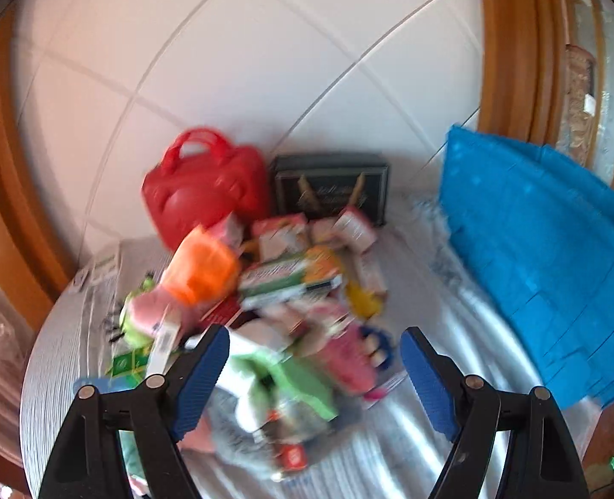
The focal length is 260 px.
So how much further back is point (x=496, y=311) than point (x=292, y=363), then, in millimetres? Approx. 142 millimeters
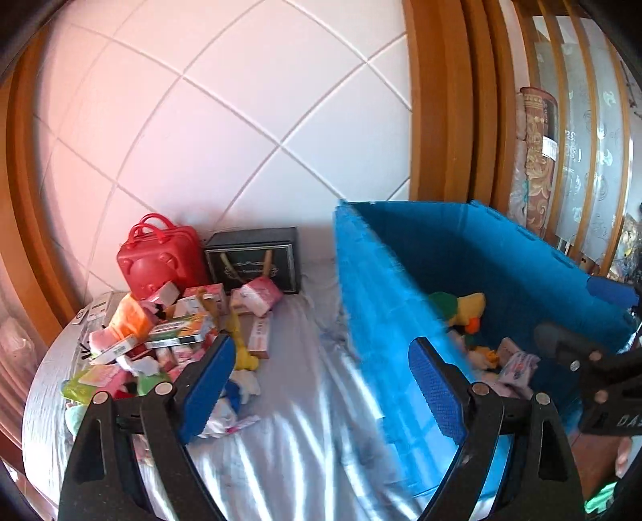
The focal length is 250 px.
So how much further back is point (x=153, y=220) than point (x=350, y=342), then, in millimetres? Approx. 144 millimeters
